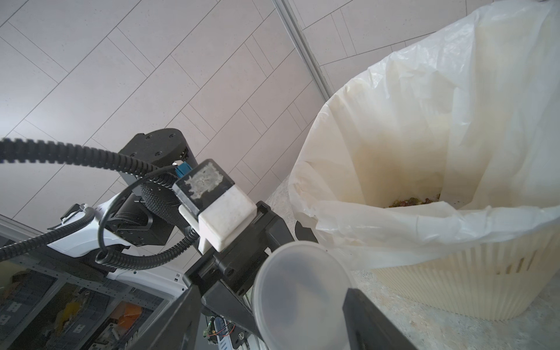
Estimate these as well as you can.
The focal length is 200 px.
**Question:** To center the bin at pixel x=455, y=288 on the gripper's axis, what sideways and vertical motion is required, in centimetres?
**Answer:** right 21.2 / down 11.1

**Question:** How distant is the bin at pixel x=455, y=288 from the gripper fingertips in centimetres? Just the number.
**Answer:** 25.6

